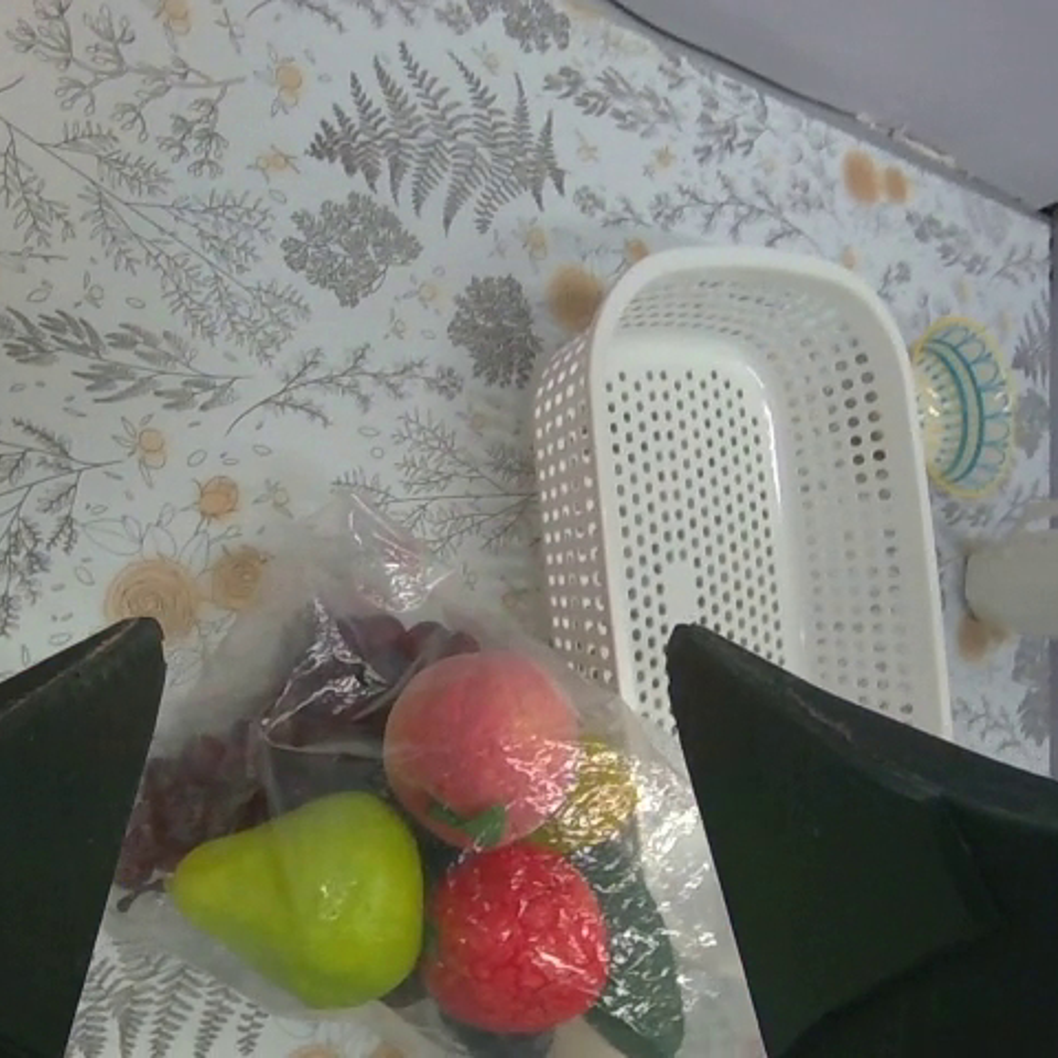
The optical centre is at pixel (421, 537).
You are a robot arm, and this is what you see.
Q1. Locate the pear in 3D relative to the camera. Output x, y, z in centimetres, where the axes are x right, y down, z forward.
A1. (-3.6, 12.0, 29.0)

